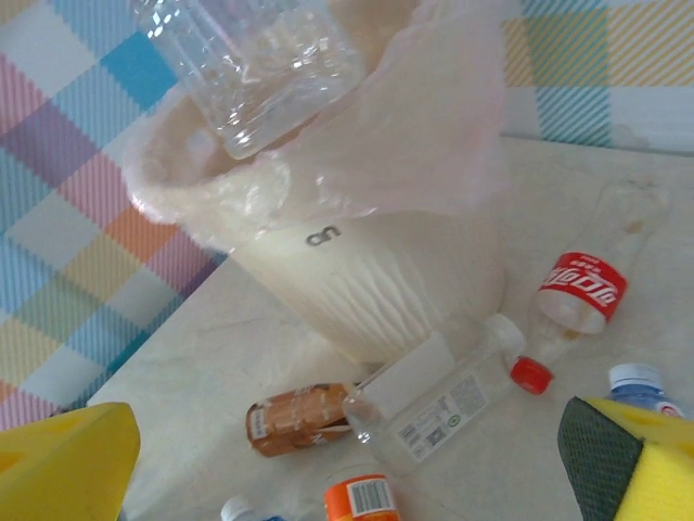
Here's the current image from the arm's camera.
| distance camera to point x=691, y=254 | 0.395 metres |
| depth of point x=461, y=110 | 0.249 metres |
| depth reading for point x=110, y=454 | 0.083 metres |
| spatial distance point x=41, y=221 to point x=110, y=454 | 0.660 metres |
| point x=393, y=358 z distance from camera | 0.387 metres |
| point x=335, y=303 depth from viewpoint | 0.343 metres |
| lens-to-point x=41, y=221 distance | 0.609 metres |
